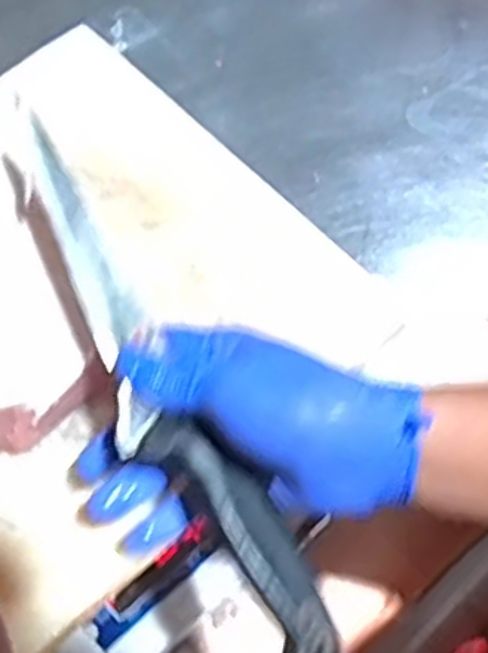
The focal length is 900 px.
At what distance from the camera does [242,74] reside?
0.82m

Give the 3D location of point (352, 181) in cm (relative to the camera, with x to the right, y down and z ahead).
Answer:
(9.3, -12.4, 76.7)

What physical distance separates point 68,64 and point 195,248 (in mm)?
166

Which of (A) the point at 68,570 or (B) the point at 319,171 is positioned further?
(B) the point at 319,171

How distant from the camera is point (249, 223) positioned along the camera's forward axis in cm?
53.4

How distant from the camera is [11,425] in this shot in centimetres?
45.4

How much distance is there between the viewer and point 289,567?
0.40m

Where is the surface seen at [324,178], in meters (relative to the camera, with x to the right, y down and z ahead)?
(0.069, -0.127, 0.770)

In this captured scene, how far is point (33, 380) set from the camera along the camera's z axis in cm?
45.6

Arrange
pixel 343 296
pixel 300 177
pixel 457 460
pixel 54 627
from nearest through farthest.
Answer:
pixel 457 460, pixel 54 627, pixel 343 296, pixel 300 177

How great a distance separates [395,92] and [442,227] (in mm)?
149

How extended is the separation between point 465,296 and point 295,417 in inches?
15.17

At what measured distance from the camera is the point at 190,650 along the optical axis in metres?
0.61

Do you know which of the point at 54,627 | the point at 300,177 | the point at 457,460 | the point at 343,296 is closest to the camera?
the point at 457,460

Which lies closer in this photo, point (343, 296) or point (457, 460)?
point (457, 460)

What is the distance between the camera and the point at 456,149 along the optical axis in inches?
30.64

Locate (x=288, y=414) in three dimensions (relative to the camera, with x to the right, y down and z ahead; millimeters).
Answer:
(18, 36, 369)

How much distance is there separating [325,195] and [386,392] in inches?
16.27

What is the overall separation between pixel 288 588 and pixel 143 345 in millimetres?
127

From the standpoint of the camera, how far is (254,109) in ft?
2.64

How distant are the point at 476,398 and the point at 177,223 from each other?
0.772 ft

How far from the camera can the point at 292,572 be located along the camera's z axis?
1.316 feet

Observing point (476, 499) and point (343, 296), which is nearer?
point (476, 499)
